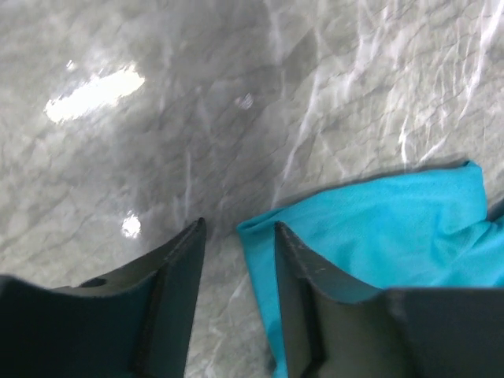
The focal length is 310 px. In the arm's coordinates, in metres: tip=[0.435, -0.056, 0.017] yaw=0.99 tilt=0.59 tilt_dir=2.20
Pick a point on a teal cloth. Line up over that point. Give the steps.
Teal cloth: pixel (415, 228)
Where the gripper would land: (236, 221)
Gap right in the image: about 0.104 m
Gap up in the image: about -0.012 m
Image right, in the arm's axes = (cos(yaw), sin(yaw)) = (cos(0.99), sin(0.99)) = (0.549, 0.836)
Image up, in the arm's axes = (-sin(yaw), cos(yaw)) = (-0.836, 0.549)
Move = gap right * image right + gap up * image up = 0.104 * (0.549, 0.836) + (-0.012) * (-0.836, 0.549) = (0.067, 0.080) m
Target = tip + move = (0.435, -0.056) + (0.067, 0.080) = (0.502, 0.024) m
Distance to move = sqrt(0.067^2 + 0.080^2) = 0.104 m
Lined up to begin with (within 0.02 m)? 0.104 >= 0.02, so no
